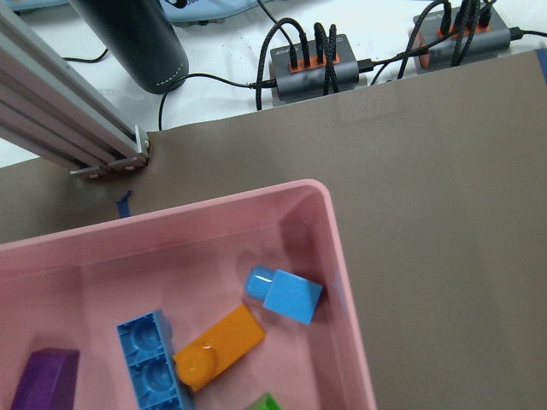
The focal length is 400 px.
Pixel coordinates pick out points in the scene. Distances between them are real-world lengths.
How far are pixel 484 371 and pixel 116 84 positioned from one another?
19.93 inches

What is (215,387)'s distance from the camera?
1.069 ft

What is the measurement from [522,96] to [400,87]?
10.9 cm

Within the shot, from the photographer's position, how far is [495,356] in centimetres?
32.0

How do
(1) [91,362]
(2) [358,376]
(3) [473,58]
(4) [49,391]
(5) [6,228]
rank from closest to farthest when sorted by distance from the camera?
(2) [358,376]
(4) [49,391]
(1) [91,362]
(5) [6,228]
(3) [473,58]

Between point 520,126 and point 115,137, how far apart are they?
0.346 m

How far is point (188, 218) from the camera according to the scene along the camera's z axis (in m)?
0.269

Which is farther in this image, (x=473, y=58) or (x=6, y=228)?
(x=473, y=58)

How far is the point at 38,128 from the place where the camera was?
26.2 cm

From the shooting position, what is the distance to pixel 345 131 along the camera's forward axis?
362mm

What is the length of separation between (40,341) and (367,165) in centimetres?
32.6

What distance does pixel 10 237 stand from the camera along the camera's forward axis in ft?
1.187

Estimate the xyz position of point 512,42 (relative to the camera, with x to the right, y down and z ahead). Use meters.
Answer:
(0.287, -0.195, 0.474)

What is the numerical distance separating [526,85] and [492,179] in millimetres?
96

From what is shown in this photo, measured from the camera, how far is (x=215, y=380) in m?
0.327

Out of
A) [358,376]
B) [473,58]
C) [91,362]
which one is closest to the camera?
[358,376]

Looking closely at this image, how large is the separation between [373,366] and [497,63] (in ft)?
0.964

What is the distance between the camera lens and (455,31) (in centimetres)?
43.9

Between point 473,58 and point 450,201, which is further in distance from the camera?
point 473,58

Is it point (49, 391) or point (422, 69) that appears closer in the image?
point (49, 391)

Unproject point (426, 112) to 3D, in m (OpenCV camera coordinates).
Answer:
(0.139, -0.084, 0.361)

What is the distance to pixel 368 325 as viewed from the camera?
1.082 ft

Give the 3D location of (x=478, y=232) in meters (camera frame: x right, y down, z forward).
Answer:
(0.174, 0.025, 0.338)
